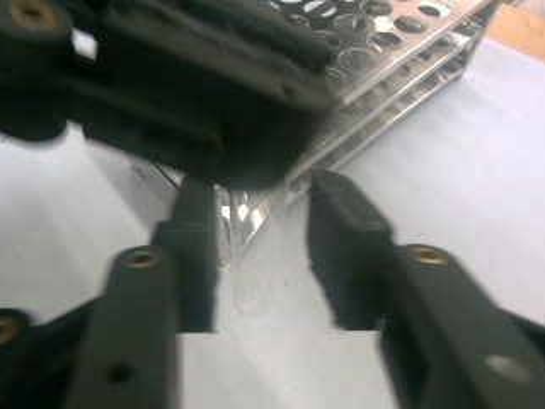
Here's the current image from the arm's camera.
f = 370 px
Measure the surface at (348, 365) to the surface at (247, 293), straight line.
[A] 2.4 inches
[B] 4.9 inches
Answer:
[A]
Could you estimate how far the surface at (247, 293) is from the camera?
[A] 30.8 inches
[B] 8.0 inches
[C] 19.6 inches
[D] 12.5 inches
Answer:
[B]
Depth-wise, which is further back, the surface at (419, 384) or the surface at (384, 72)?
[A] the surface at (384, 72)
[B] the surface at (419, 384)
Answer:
[A]
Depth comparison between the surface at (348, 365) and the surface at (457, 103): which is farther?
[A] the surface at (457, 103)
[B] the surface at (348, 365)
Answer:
[A]
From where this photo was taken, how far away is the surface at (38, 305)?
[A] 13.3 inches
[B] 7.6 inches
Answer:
[B]
